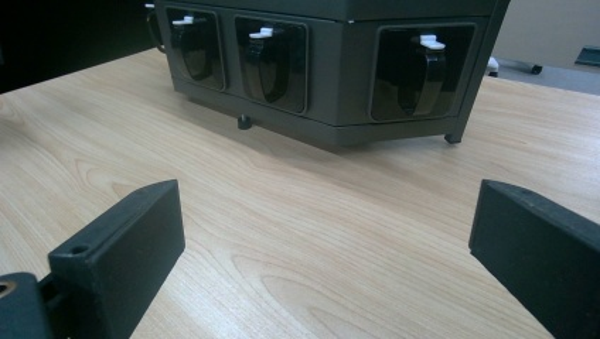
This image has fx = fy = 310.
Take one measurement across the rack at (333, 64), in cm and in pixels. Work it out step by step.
True span ≈ 36.4 cm
Edge pixels: (170, 72), (484, 72)
Span in the image = 484 - 170 = 314 px
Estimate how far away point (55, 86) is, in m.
0.478
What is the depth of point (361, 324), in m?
0.177
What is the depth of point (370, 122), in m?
0.283
